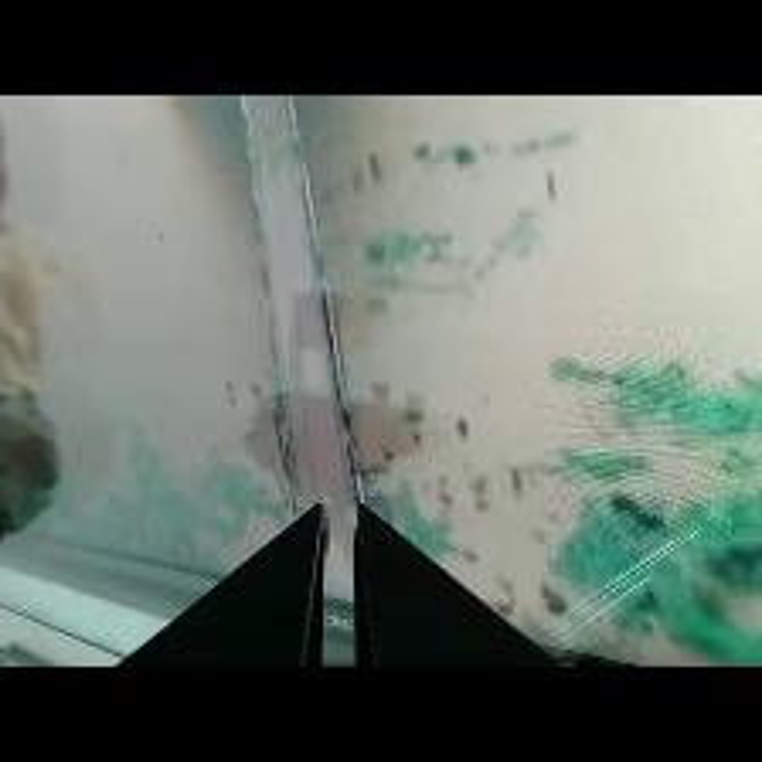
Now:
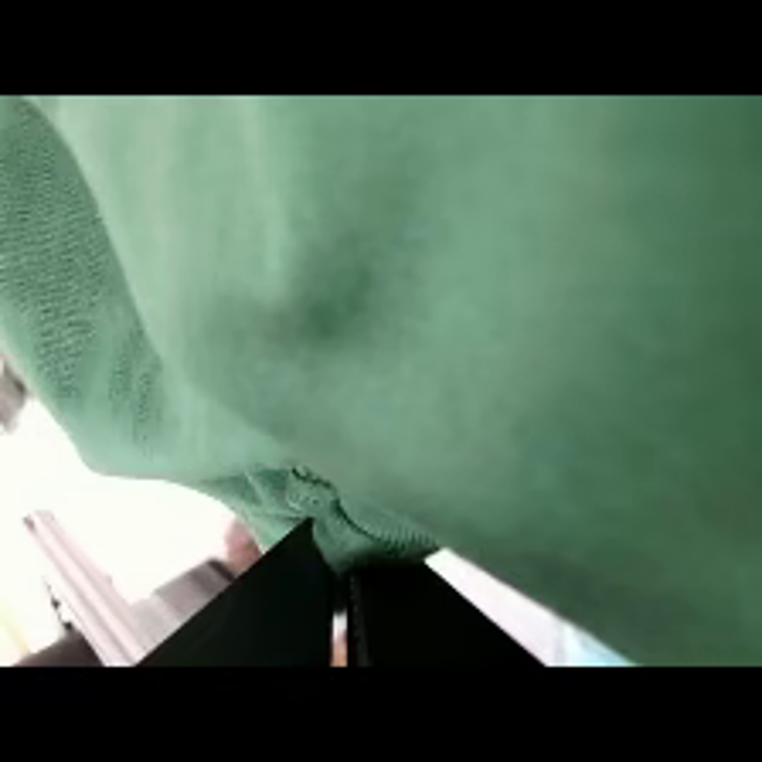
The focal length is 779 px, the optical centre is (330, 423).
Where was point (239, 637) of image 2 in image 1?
on the gripper
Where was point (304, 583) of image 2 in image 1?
on the gripper
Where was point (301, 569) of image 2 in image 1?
on the gripper
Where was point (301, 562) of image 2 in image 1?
on the gripper
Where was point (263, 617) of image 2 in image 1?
on the gripper
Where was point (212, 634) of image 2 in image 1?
on the gripper
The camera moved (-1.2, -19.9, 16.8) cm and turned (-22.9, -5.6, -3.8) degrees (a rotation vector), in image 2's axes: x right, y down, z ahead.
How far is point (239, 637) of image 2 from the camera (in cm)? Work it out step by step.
Match in image 1: it moves with the camera, so can't triangulate
Depth ≈ 12.9 cm
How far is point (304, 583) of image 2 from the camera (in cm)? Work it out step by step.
Match in image 1: it moves with the camera, so can't triangulate
Depth ≈ 15.1 cm
